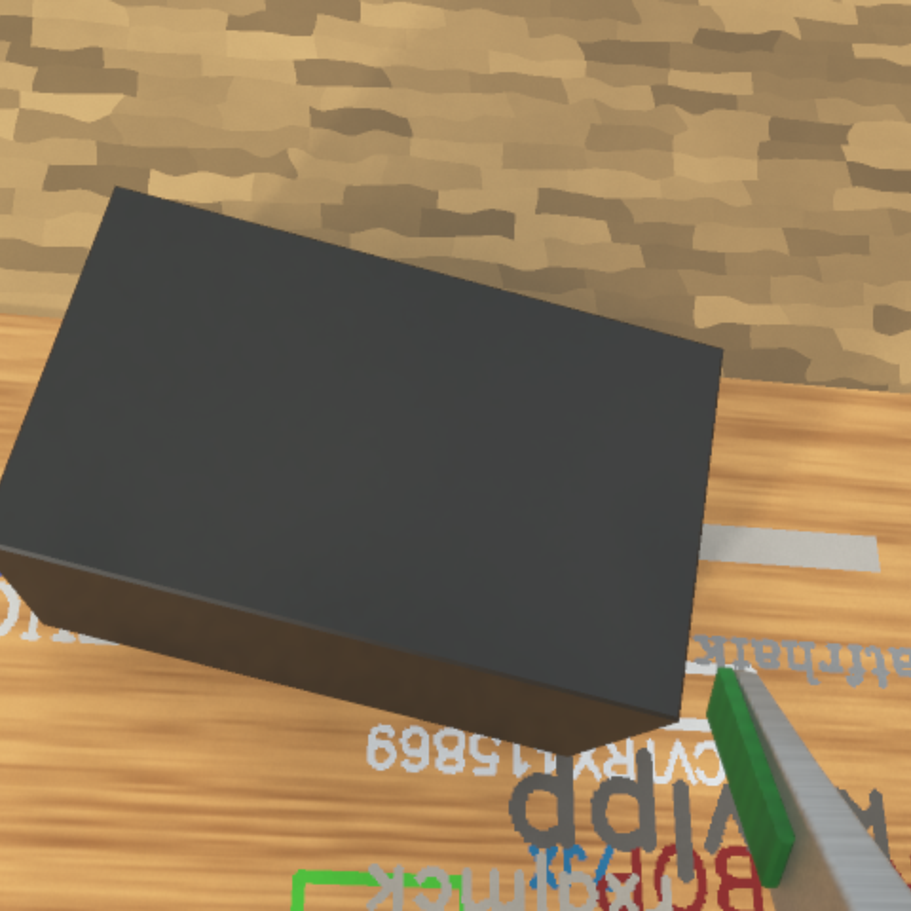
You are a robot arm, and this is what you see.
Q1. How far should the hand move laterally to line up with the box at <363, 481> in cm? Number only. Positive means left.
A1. -0.5

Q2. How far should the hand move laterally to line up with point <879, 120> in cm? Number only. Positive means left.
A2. -18.8

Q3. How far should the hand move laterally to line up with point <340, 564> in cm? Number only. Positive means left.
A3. -0.1

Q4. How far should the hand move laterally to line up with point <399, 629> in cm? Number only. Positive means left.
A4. -1.3

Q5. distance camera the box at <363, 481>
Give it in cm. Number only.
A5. 22.6

